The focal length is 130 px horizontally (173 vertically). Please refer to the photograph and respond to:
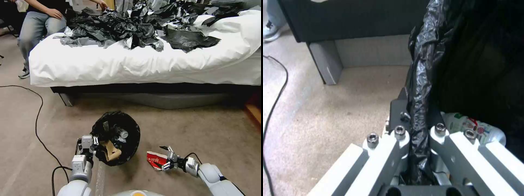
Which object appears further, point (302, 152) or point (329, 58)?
point (329, 58)

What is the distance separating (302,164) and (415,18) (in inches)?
21.24

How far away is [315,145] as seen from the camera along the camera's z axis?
1.587 ft

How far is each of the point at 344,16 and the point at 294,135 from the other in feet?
1.302

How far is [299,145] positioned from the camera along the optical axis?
491 millimetres

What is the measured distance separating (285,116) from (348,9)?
450 millimetres

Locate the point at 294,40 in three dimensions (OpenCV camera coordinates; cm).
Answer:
(-75.9, -33.3, 101.6)

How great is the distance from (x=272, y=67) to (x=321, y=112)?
21.65 inches

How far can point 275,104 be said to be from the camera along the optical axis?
2.073 ft

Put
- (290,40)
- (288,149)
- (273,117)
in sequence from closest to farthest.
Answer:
1. (288,149)
2. (273,117)
3. (290,40)

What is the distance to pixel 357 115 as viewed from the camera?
0.545 metres

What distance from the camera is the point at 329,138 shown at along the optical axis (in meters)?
0.494

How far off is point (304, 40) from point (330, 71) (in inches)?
5.45

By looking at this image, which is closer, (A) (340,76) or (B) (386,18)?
(B) (386,18)

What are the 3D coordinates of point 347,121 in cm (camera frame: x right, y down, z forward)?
(-18.1, 7.1, 53.0)

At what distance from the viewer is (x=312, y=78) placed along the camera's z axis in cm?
72.0

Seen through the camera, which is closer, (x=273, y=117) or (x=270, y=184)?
(x=270, y=184)

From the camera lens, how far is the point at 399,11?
0.451 m

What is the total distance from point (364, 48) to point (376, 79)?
0.423ft

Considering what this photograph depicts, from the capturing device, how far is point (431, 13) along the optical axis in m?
0.113

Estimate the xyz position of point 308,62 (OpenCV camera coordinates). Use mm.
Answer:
(-525, -164, 816)

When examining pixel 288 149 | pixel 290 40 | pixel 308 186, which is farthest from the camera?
pixel 290 40

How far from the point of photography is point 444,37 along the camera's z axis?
0.393 ft
